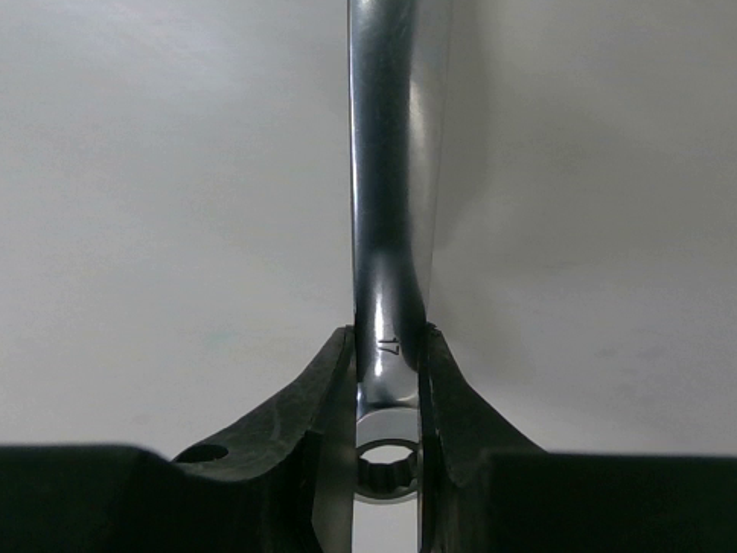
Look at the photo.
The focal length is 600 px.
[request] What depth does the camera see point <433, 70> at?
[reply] 10.6 centimetres.
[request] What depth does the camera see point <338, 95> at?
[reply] 13.2 centimetres.
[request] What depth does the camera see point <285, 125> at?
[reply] 13.8 centimetres.
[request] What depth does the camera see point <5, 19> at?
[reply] 12.9 centimetres.
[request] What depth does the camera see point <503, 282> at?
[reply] 16.3 centimetres.
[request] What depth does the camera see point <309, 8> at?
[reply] 12.0 centimetres.
